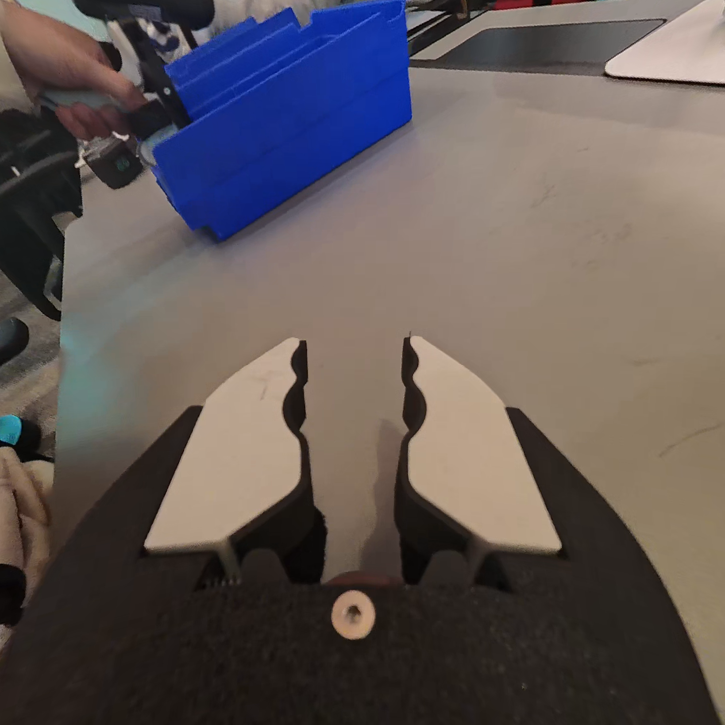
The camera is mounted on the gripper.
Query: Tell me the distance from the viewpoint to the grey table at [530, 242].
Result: The grey table at [530, 242] sits 243 millimeters from the camera.
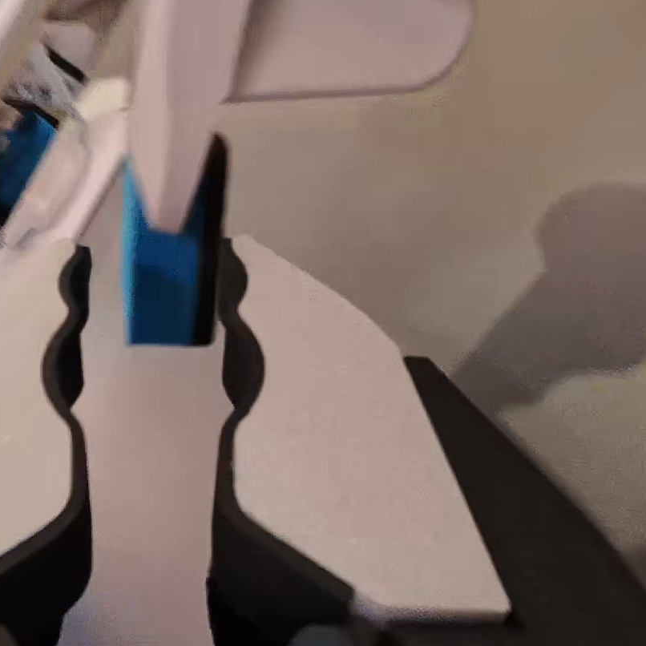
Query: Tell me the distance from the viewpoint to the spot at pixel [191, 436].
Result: The spot at pixel [191, 436] sits 301 millimeters from the camera.
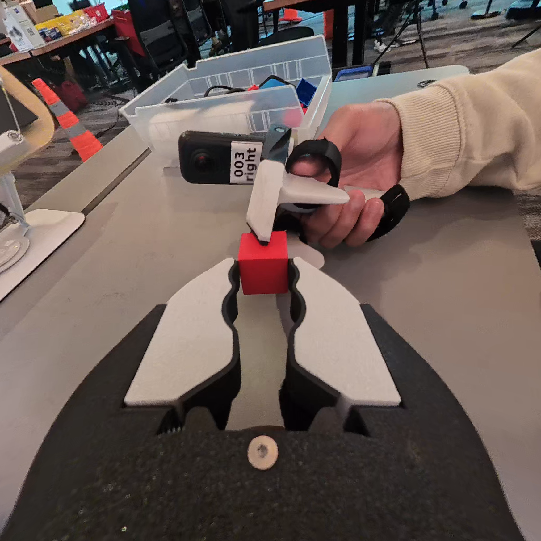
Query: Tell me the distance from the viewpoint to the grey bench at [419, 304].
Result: The grey bench at [419, 304] sits 210 millimeters from the camera.
